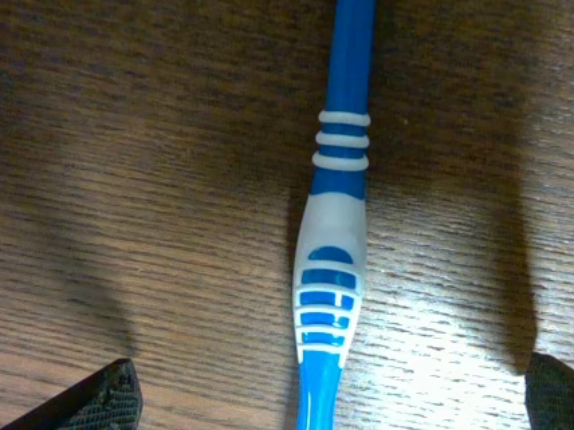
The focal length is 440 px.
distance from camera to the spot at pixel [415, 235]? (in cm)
around 8.6cm
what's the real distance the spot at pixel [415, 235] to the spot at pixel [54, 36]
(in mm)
around 75mm
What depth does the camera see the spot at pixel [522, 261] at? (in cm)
around 8.5cm
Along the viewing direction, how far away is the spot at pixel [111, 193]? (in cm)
around 9.0cm
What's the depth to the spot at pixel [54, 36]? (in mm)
around 79mm
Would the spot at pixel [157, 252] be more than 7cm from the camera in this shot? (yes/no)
yes
